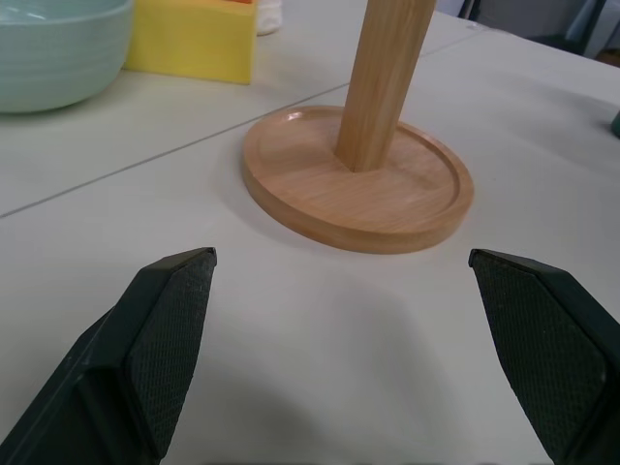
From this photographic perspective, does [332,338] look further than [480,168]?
No

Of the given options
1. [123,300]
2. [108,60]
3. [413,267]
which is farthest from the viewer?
[108,60]

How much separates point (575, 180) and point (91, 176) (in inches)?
12.00

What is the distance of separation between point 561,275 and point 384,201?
0.424 ft

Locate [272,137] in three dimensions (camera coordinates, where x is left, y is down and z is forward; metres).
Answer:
(0.023, -0.058, 0.229)

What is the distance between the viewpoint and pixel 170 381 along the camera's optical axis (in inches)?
2.81

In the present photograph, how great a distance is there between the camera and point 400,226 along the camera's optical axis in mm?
185

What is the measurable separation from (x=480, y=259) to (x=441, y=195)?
0.121 meters

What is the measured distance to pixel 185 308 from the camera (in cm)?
8.0

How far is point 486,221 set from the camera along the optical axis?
21.2 cm

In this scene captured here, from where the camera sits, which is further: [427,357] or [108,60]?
[108,60]

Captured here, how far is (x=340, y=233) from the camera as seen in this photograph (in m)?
0.179

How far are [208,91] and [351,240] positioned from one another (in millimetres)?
186

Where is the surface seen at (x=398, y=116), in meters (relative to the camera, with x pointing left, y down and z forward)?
(-0.047, -0.063, 0.205)

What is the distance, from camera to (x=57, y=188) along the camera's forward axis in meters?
0.185

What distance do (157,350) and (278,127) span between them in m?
0.193

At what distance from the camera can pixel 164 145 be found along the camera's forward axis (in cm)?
22.7

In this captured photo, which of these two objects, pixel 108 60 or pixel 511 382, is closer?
pixel 511 382

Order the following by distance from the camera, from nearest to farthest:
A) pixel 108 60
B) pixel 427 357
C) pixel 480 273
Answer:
pixel 480 273 → pixel 427 357 → pixel 108 60

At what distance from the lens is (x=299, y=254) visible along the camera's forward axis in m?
0.176

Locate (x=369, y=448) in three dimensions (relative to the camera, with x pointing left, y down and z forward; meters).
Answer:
(-0.017, 0.063, 0.111)

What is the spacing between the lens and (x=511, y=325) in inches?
3.25

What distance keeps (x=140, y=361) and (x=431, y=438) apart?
91 millimetres
